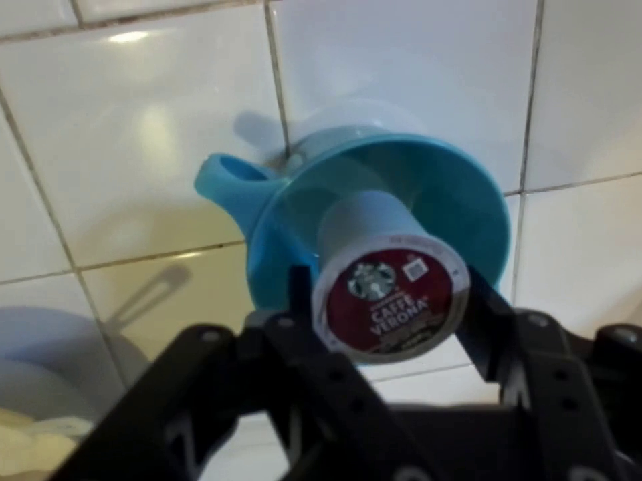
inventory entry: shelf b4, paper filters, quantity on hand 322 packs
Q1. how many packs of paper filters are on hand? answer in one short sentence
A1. there are 322 packs of paper filters on hand.

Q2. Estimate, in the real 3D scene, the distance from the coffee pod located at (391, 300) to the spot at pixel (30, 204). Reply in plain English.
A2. The estimated distance from the spot at pixel (30, 204) to the coffee pod located at (391, 300) is 0.169m.

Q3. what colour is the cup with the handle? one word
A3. blue

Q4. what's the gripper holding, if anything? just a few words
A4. a starbucks coffee pod

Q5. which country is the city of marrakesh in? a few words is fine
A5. it's in morocco

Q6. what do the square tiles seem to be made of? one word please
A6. ceramic

